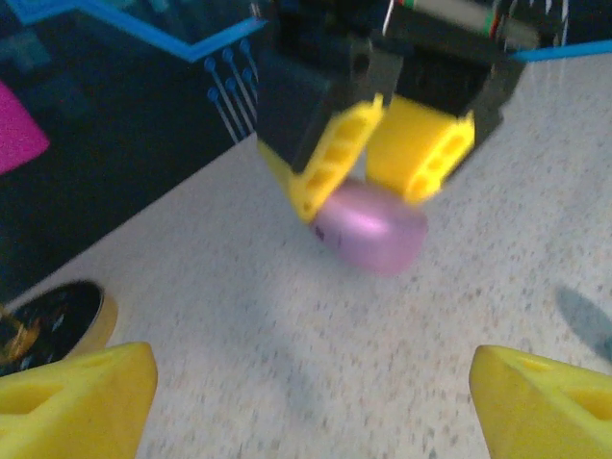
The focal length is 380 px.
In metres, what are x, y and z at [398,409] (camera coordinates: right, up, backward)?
(0.046, -0.090, -0.187)

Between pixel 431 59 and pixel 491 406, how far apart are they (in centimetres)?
12.9

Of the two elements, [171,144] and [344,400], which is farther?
[171,144]

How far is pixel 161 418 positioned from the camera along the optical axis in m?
0.23

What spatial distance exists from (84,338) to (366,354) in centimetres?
22.6

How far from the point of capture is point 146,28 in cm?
49.2

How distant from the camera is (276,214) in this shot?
38.5 cm

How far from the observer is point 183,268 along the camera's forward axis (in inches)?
14.32

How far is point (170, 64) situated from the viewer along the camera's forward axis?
522mm

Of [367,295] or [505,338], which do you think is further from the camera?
[367,295]

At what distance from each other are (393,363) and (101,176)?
0.44 metres

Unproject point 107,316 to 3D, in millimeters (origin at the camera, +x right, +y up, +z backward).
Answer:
(-173, -75, -324)

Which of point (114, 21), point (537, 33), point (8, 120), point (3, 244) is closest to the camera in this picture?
point (537, 33)

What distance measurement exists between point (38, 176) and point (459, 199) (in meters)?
0.46

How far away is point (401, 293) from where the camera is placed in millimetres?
245

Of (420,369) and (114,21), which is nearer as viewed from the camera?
(420,369)

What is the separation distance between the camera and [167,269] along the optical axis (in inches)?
14.66

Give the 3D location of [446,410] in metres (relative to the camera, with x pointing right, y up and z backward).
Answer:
(0.067, -0.087, -0.178)

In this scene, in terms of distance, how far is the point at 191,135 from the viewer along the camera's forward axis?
22.10 inches

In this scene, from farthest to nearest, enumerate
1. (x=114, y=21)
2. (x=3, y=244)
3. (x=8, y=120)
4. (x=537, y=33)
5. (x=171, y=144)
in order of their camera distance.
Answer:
(x=171, y=144) → (x=114, y=21) → (x=3, y=244) → (x=8, y=120) → (x=537, y=33)

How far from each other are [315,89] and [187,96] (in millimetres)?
489

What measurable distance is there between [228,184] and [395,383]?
0.36m

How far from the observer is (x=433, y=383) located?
7.51 inches
